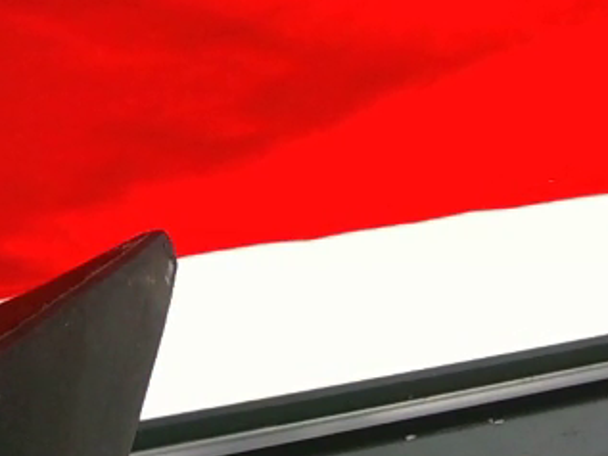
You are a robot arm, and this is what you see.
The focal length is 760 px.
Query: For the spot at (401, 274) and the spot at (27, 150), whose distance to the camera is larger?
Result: spot at (401, 274)
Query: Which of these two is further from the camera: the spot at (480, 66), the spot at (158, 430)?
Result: spot at (158, 430)
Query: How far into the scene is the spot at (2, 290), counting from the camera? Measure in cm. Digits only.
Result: 25
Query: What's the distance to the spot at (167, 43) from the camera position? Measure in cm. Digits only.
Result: 21
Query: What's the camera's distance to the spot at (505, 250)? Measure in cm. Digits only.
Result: 28
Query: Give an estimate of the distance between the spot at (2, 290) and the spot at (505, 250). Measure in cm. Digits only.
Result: 17
